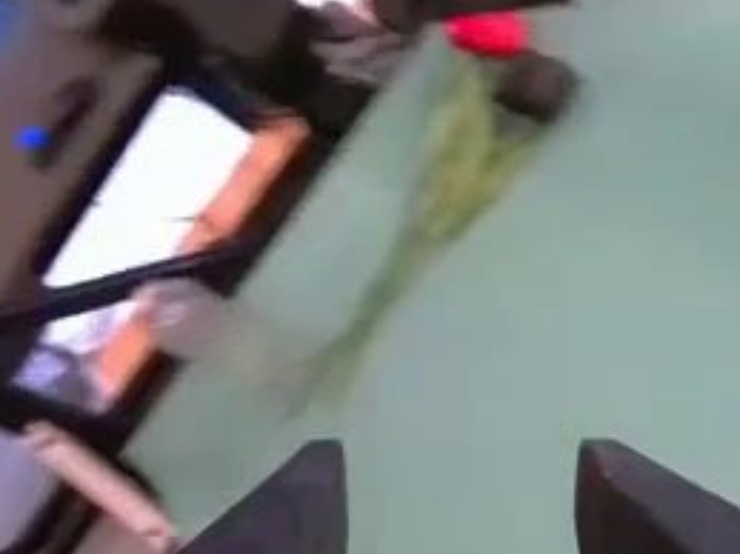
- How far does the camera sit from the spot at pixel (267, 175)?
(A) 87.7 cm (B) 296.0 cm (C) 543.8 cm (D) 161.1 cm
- (A)
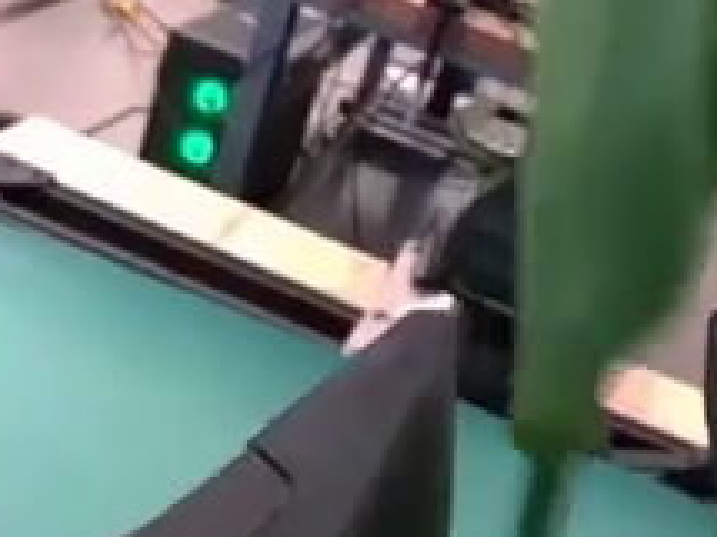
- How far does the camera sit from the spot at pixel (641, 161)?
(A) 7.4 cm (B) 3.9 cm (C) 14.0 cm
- (A)
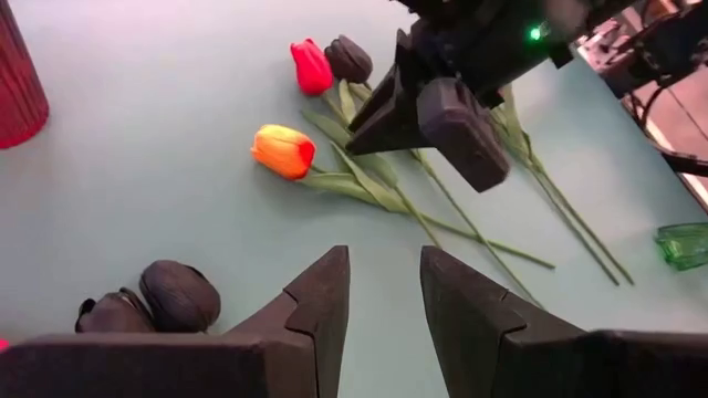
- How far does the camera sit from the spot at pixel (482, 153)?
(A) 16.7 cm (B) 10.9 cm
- (A)
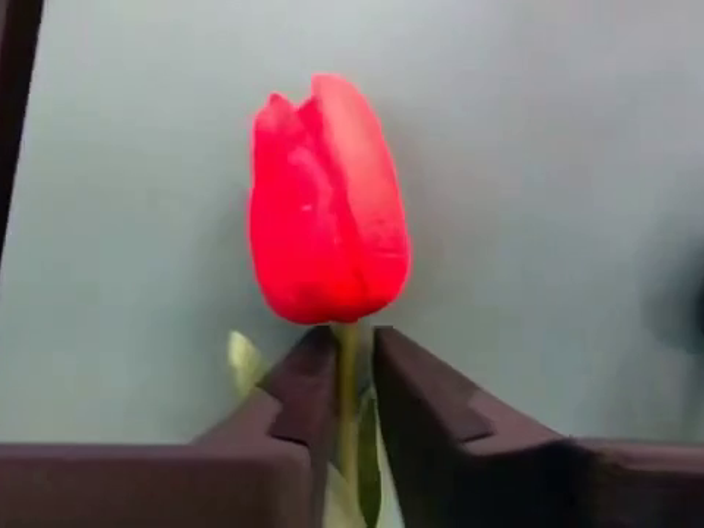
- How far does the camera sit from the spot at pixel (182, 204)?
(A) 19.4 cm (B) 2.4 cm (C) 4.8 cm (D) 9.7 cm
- (D)
